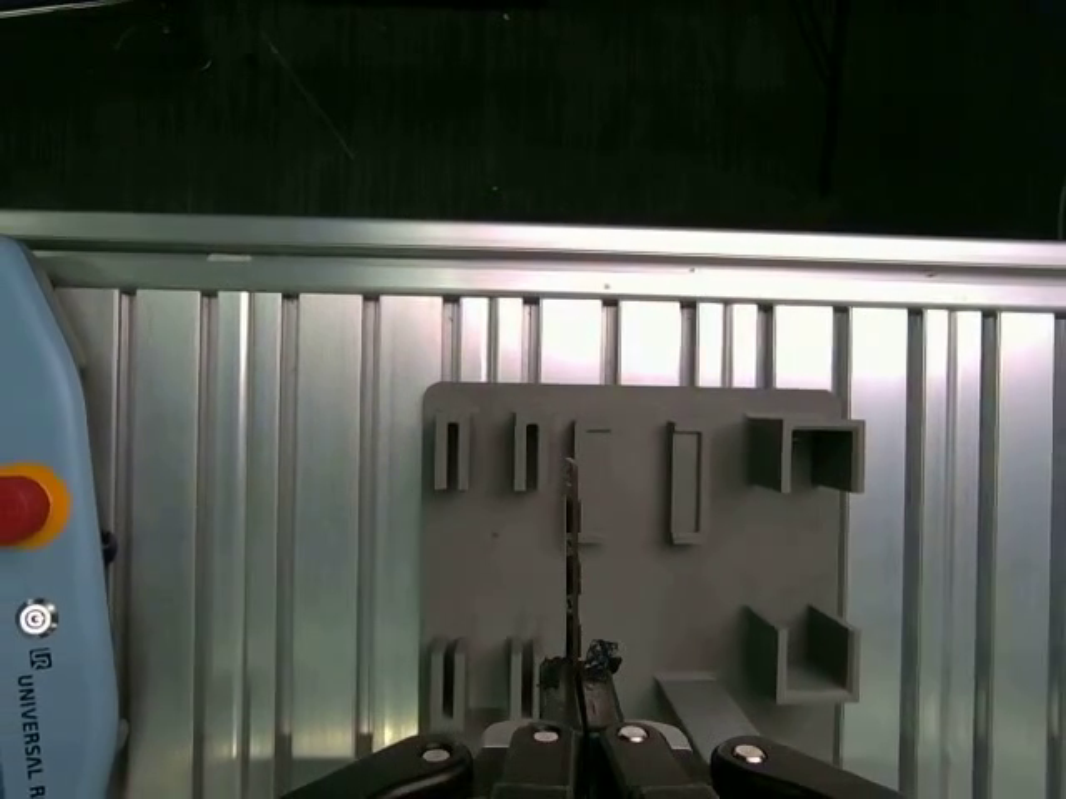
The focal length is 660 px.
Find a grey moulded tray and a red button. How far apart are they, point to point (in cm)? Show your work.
Grey moulded tray: at (712, 508), depth ≈ 32.5 cm
Red button: at (24, 498), depth ≈ 26.7 cm
Difference in the image plane ≈ 29.7 cm
Depth difference = 32.5 - 26.7 = 5.8 cm
Straight-line distance = sqrt(difference in the image plane^2 + depth difference^2) = sqrt(29.7^2 + 5.8^2) = 30.3 cm
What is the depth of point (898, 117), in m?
1.130
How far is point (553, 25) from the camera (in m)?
1.101
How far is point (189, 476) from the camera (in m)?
0.318
